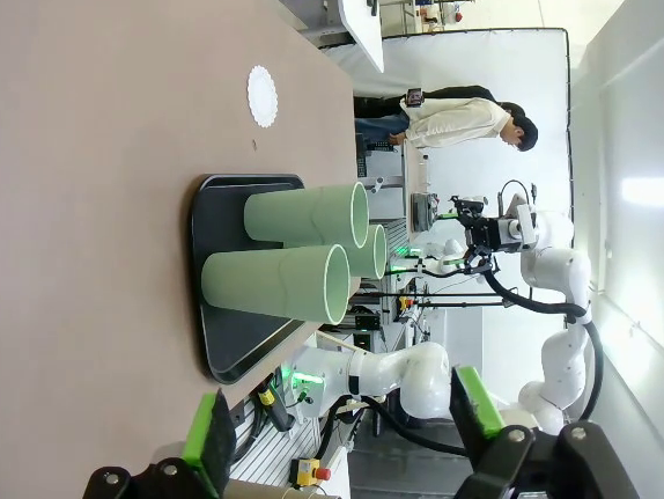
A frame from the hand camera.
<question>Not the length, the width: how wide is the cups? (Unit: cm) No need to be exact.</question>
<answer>Somewhere near 7cm.</answer>
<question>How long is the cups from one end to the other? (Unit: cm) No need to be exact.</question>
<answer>Probably 17cm.</answer>
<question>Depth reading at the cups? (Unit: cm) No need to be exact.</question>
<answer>The depth is 42cm.</answer>
